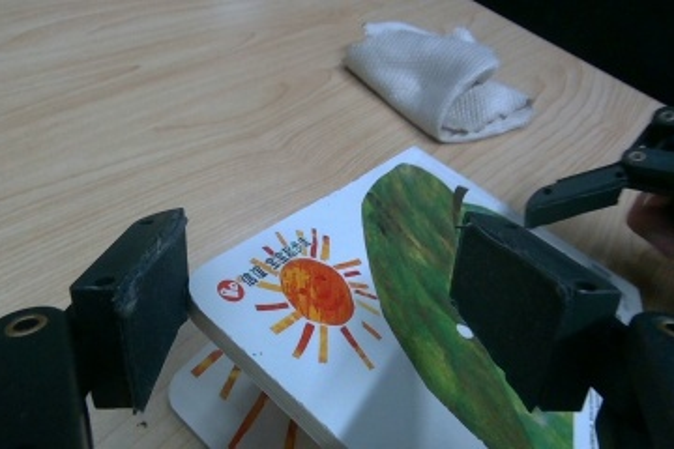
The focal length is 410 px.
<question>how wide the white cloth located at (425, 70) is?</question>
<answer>6.9 cm.</answer>
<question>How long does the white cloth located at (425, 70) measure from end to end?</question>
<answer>12.4 cm.</answer>
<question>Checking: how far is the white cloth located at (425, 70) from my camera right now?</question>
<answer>26.7 cm.</answer>
